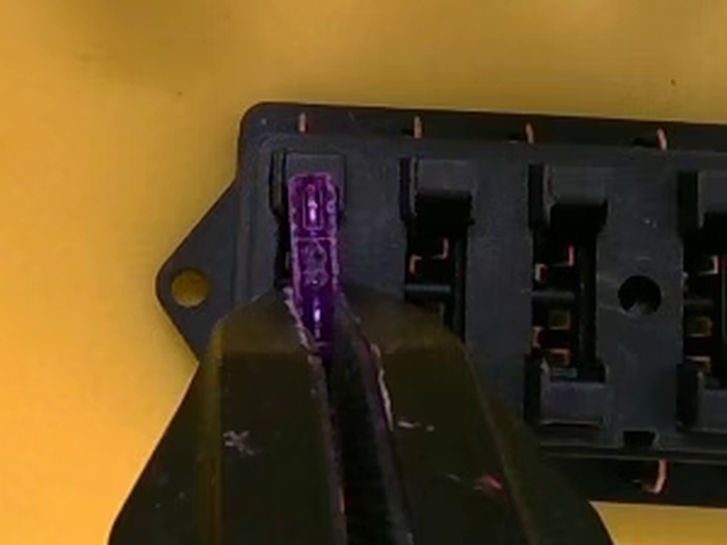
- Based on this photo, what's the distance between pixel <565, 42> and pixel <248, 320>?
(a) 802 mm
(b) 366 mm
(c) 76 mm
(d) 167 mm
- c
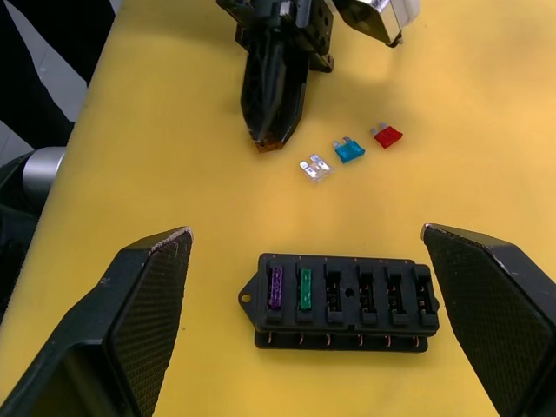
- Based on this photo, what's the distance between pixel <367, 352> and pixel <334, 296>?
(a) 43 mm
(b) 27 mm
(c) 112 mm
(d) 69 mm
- a
